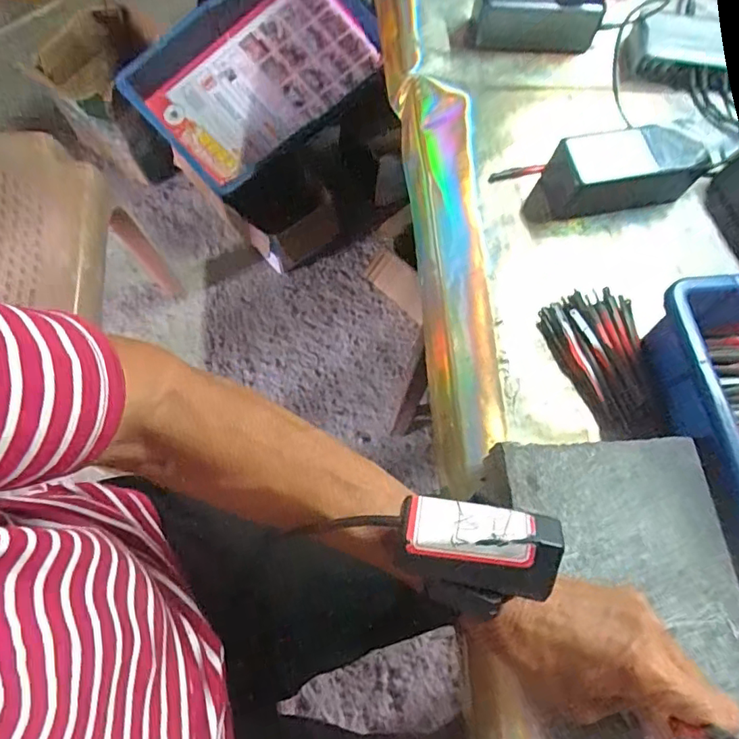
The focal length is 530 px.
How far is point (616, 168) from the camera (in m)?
0.448
